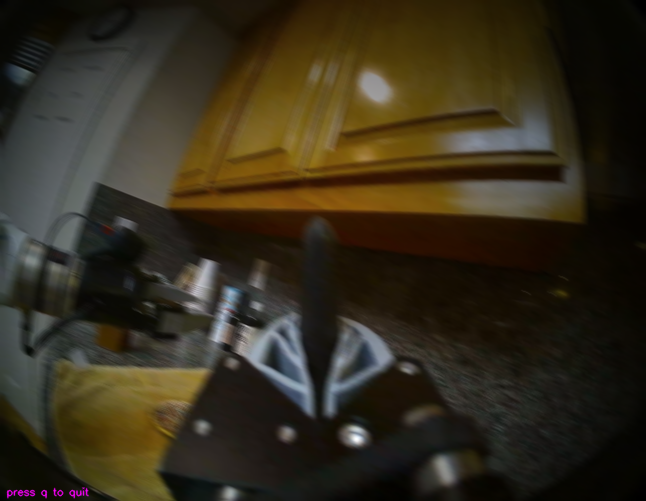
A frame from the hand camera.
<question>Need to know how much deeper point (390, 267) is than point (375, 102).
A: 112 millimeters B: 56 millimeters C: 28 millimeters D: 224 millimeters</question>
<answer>D</answer>
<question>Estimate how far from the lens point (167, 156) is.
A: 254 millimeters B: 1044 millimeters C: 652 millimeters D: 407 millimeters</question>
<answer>B</answer>
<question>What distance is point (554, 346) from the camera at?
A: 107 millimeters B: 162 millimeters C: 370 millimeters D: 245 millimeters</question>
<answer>C</answer>
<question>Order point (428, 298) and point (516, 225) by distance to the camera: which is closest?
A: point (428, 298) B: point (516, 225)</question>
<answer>B</answer>
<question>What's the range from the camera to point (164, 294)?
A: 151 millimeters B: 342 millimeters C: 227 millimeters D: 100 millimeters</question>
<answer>B</answer>
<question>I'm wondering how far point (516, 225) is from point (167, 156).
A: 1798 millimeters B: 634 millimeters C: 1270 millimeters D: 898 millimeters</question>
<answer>C</answer>
